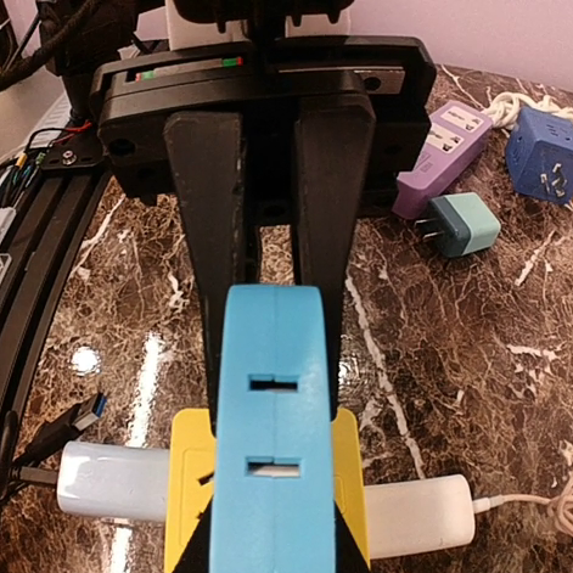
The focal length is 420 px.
State the up/down offset of the dark-blue cube plug at column 548, row 157 from the gripper's pointing line in the tool frame. (Unit: cm) Answer: 6.8 up
Determine if the end effector, advanced 30 cm along its pointing direction, would still be short of the dark-blue cube plug at column 548, row 157. Answer: no
How far is the teal plug at column 461, row 225 from the end of the gripper fingers? (Unit: cm) Just the number. Answer: 23.2
What translation, sideways and vertical only, points the jaws at the purple power strip at column 456, row 140? (Unit: cm) Answer: 15.5 right, 6.9 up
The distance from the gripper fingertips to the yellow block at column 191, row 467 is what? (Unit: cm) Just the number. Answer: 3.0
is the gripper right of the dark-blue cube plug at column 548, row 157 Answer: no
How deep is the purple power strip at column 456, row 140 relative to the fingertips, in the gripper's pointing direction? (Unit: cm) Just the number. Answer: 27.4
